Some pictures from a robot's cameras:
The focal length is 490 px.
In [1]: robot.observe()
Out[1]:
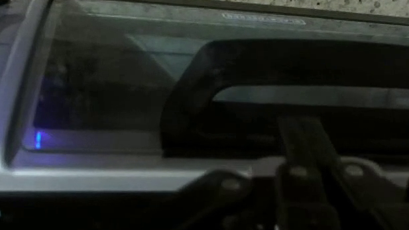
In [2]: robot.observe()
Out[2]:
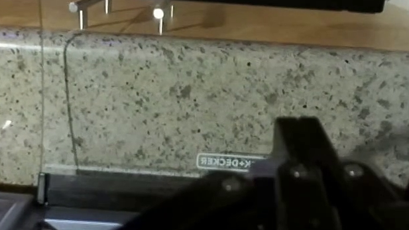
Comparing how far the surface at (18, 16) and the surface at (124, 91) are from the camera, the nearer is the surface at (124, 91).
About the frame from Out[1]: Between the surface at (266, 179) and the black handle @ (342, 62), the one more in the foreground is the surface at (266, 179).
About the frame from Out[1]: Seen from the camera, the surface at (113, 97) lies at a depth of 24.9 centimetres.
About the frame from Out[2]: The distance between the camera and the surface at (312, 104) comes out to 36.2 centimetres.
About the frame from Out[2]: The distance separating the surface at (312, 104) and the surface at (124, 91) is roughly 14.0 centimetres.
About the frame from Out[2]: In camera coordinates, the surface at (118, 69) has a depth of 35.6 centimetres.
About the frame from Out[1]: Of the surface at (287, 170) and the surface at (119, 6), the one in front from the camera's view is the surface at (287, 170).
